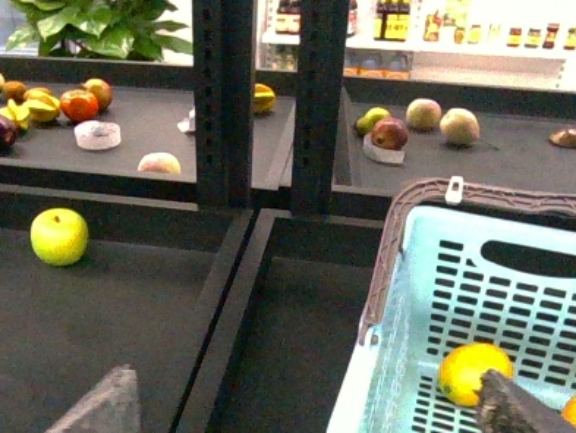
Turn the image a quarter turn counterclockwise. Which of the apple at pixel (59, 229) or the lemon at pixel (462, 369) would then be further left? Format: JSON
Answer: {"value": "the apple"}
Suppose the photo is turned upside down. Does the lemon end up nearer the bottom than the apple? Format: JSON
Answer: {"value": "no"}
Would pushing the apple to the left, as seen from the camera, move it toward the lemon? Format: JSON
Answer: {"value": "no"}
A point one quarter of the way from the lemon toward the apple lies on which side of the lemon, left or right? Format: JSON
Answer: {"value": "left"}
